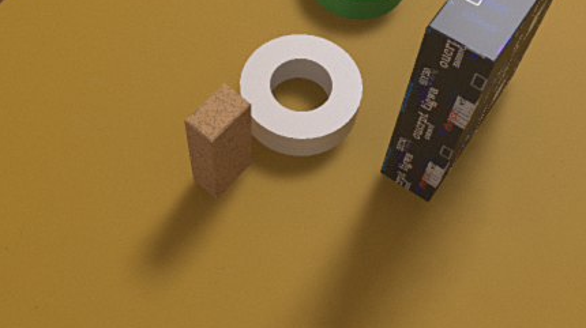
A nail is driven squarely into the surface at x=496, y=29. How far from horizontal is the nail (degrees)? 90
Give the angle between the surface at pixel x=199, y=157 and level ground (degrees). 90
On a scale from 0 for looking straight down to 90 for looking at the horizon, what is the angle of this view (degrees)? 26
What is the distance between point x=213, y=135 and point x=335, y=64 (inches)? 4
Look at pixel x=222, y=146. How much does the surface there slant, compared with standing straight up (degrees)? 0
